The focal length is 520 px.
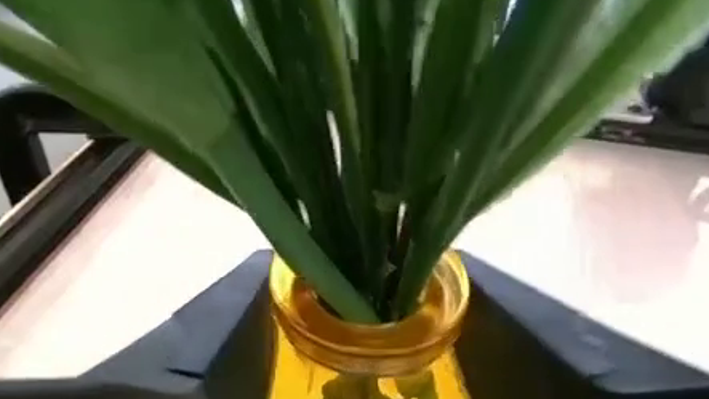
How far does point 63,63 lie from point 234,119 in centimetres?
2.1

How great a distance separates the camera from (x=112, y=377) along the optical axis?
0.192 feet

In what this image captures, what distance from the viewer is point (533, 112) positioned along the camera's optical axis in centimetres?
6.6

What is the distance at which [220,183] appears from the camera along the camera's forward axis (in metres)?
0.071

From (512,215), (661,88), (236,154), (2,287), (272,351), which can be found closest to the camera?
(236,154)

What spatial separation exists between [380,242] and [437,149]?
0.018 meters

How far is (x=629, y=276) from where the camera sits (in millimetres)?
272

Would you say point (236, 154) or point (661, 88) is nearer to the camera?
point (236, 154)

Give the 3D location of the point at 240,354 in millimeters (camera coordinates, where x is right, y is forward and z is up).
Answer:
(-16, 74, -22)

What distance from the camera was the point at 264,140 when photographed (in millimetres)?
69

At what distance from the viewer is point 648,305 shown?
0.844ft

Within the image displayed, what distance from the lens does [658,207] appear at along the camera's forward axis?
12.46 inches

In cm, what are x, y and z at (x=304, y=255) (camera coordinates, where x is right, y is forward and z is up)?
(-0.7, 7.6, -0.8)

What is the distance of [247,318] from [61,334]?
0.603 ft

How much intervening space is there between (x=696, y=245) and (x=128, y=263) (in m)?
0.299

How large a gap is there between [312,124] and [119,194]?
0.256 meters

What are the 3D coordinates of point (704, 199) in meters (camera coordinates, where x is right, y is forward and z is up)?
(0.208, 0.325, 0.000)

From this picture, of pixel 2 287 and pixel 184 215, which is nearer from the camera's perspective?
pixel 2 287

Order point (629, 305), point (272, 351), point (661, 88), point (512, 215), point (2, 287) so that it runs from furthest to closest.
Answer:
point (661, 88), point (512, 215), point (629, 305), point (2, 287), point (272, 351)

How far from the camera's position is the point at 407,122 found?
7.0 cm

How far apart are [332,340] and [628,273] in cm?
23.5

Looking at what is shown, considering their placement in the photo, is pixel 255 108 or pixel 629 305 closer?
pixel 255 108

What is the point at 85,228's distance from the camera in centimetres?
26.8
